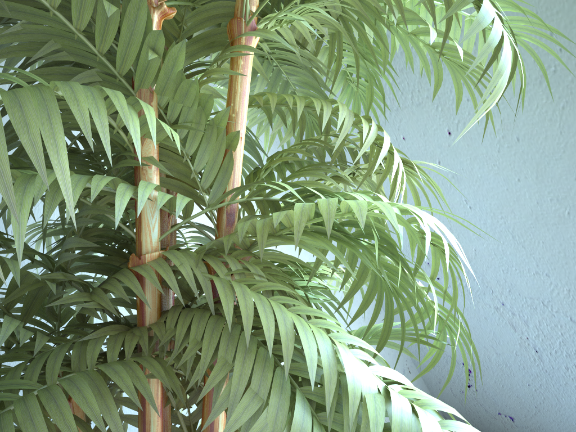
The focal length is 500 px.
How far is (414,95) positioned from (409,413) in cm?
118

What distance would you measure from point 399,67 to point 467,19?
0.68m

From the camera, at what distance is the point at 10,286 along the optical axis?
0.47 metres

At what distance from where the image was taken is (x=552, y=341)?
162 centimetres

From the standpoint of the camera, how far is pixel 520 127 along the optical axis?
124 centimetres

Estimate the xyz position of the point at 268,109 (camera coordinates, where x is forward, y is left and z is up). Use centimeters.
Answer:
(69, 3, 15)

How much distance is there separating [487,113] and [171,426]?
0.55 m

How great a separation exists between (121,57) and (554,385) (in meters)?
1.83

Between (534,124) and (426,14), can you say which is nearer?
(426,14)

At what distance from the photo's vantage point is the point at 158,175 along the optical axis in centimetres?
50

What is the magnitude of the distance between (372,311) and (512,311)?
25.9 inches

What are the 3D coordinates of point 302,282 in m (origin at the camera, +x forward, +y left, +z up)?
(0.70, -0.02, -0.09)

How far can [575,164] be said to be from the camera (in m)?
1.20

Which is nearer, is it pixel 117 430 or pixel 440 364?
pixel 117 430

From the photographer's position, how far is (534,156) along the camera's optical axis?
49.6 inches

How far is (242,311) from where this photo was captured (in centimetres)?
41

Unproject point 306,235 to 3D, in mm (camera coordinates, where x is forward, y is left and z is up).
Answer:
(508, -19, -20)

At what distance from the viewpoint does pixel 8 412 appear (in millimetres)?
353

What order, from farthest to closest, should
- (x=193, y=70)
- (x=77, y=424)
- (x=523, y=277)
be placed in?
1. (x=193, y=70)
2. (x=523, y=277)
3. (x=77, y=424)

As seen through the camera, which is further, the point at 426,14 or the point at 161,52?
the point at 426,14

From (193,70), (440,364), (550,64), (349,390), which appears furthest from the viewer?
(440,364)

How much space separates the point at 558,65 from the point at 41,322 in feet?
3.64

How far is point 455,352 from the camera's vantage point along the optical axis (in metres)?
0.67
